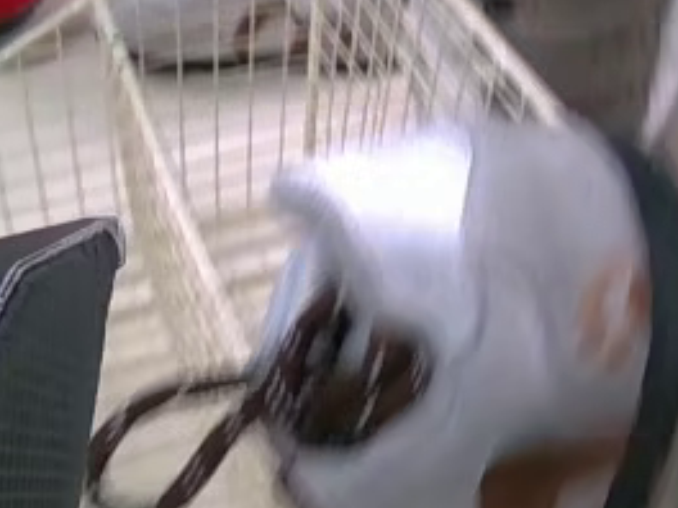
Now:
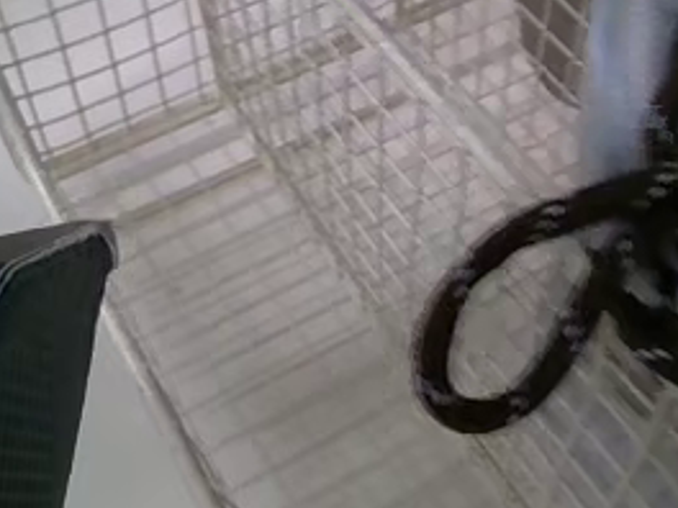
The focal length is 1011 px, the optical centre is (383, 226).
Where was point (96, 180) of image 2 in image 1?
hidden
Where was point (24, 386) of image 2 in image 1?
on the gripper
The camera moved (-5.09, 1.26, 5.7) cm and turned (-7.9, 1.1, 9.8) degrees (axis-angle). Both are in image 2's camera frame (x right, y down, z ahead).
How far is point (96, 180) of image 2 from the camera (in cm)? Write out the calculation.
Same point in image 1: hidden, so can't triangulate
Estimated depth ≈ 33.1 cm
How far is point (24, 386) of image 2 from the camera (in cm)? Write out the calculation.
Same point in image 1: it moves with the camera, so can't triangulate
Estimated depth ≈ 7.8 cm
